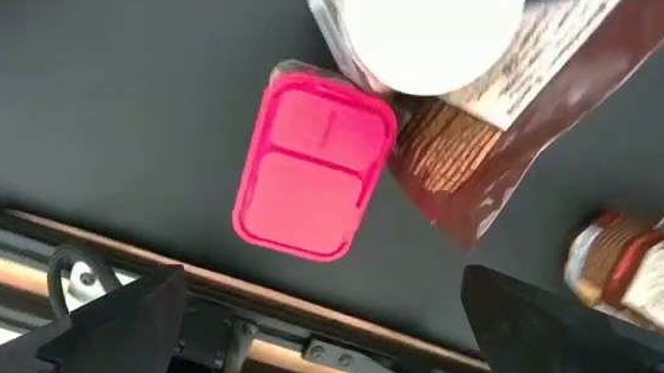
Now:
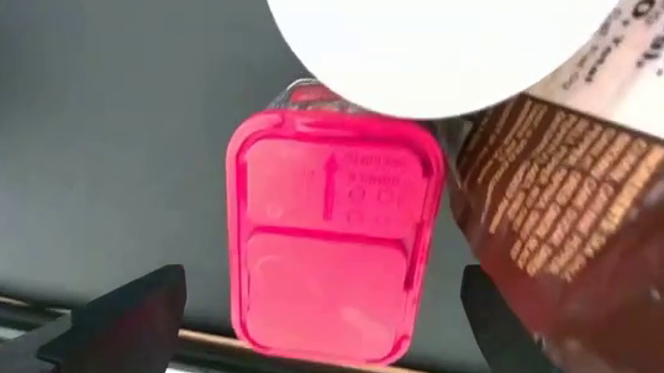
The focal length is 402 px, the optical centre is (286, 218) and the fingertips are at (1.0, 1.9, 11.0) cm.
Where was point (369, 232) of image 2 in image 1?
[344, 164]
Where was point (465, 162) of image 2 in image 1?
[404, 137]
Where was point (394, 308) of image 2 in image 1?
[347, 218]
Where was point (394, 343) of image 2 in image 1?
[339, 245]
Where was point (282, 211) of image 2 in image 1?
[293, 140]
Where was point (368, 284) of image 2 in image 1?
[335, 199]
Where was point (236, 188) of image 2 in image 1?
[265, 117]
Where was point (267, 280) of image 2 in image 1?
[270, 185]
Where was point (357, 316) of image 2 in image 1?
[323, 220]
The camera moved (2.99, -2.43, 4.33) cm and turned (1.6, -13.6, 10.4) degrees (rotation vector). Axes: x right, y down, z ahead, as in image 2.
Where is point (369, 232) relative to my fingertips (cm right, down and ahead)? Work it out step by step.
Same point in image 1: (344, 164)
Lens distortion: small
Corrected for the turn = (344, 164) rotated by (-1.6, 13.6, -10.4) degrees = (435, 153)
Disparity in y = 153 - 232 = -79 px
Pixels from centre = 153 - 218 = -65 px
Depth = (focal length * move down - pixels from centre * move ahead) / disparity = (402 * (-2.43) - (-65) * 4.33) / (-79) = (-976.86 - (-281.45)) / (-79) = -695.41 / (-79) = 8.8 cm
Right of the camera = (x - centre x) * depth / focal length = (369 - 286) * 8.8 / 402 = 1.8 cm
Down from the camera = (y - centre y) * depth / focal length = (232 - 218) * 8.8 / 402 = 0.3 cm
Offset = (right, down, depth) - fingertips = (1.8, 0.3, 8.8) - (1.0, 1.9, 11.0) = (0.8, -1.6, -2.2) cm
Between the fingers? no
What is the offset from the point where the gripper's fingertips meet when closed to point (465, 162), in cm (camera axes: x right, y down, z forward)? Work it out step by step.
Same point in image 1: (404, 137)
Lens distortion: small
Corrected for the turn = (404, 137) rotated by (-1.6, 13.6, -10.4) degrees = (498, 110)
Disparity in y = 110 - 162 = -52 px
Pixels from centre = 110 - 218 = -108 px
Depth = (focal length * move down - pixels from centre * move ahead) / disparity = (402 * (-2.43) - (-108) * 4.33) / (-52) = (-976.86 - (-467.64)) / (-52) = -509.22 / (-52) = 9.8 cm
Right of the camera = (x - centre x) * depth / focal length = (465 - 286) * 9.8 / 402 = 4.4 cm
Down from the camera = (y - centre y) * depth / focal length = (162 - 218) * 9.8 / 402 = -1.4 cm
Offset = (right, down, depth) - fingertips = (4.4, -1.4, 9.8) - (1.0, 1.9, 11.0) = (3.4, -3.3, -1.2) cm
Between the fingers? no
